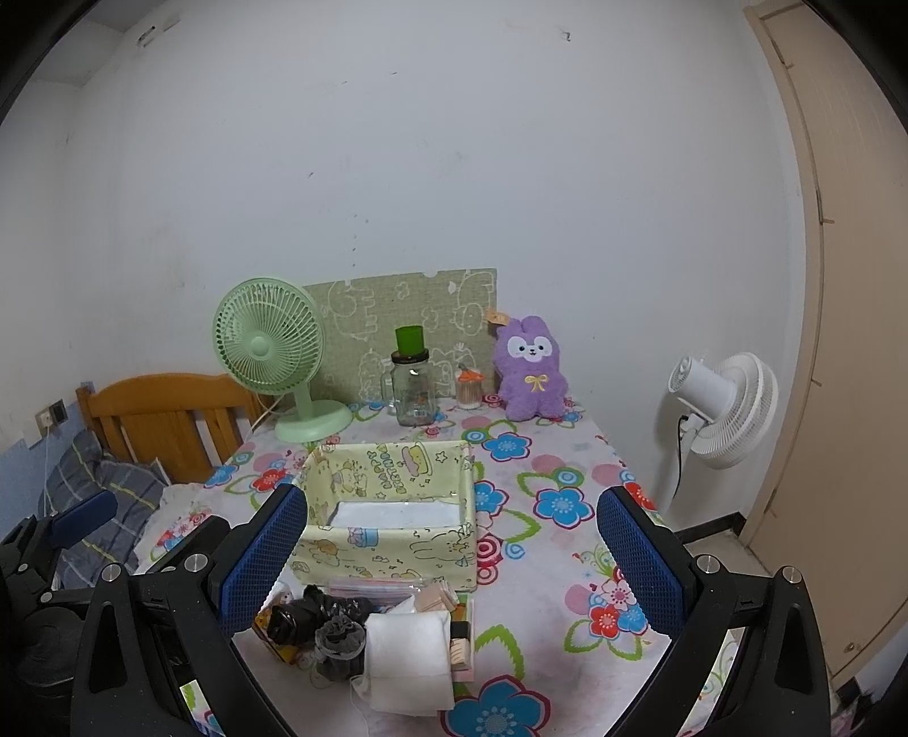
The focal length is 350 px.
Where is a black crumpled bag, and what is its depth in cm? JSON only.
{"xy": [301, 618], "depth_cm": 22.5}
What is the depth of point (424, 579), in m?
0.282
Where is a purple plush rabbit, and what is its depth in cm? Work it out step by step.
Position in the image: (531, 372)
Opposite edges: (498, 374), (559, 365)
Size in the image = √((559 − 498)² + (374 − 365)²) = 62 px
Real size ≈ 12.4 cm
Distance = focal length × real size ÷ size in the image = 350 × 12.4 ÷ 62 = 70.0 cm
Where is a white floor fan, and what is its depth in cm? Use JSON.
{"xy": [724, 411], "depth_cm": 61.1}
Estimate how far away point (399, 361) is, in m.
0.630
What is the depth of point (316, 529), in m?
0.278
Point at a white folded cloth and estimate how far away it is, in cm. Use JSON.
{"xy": [409, 661], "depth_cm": 20.5}
